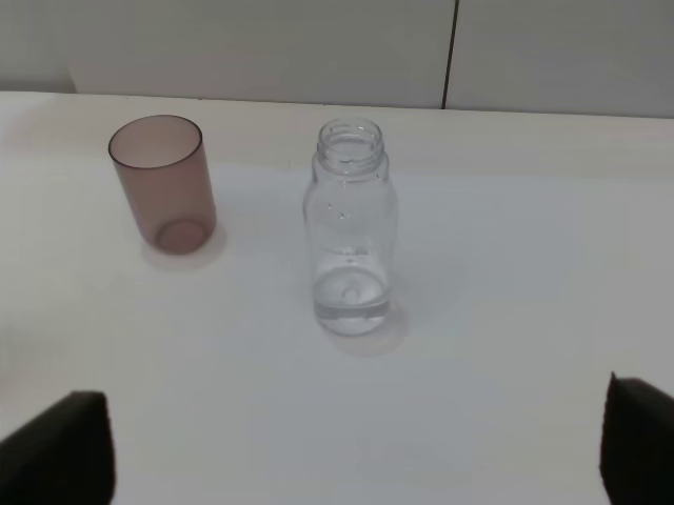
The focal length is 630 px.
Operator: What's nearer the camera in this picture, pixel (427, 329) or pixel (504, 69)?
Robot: Pixel (427, 329) is in front.
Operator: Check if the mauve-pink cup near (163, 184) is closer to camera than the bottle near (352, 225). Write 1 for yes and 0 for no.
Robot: 0
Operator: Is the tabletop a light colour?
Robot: Yes, the tabletop is white.
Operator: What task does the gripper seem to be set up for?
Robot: It seems to be getting ready to pick up or move one of the containers on the table.
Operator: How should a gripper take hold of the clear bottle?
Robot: Gently around its sides, keeping it upright
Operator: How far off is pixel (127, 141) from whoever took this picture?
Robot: That's 19.3 inches.
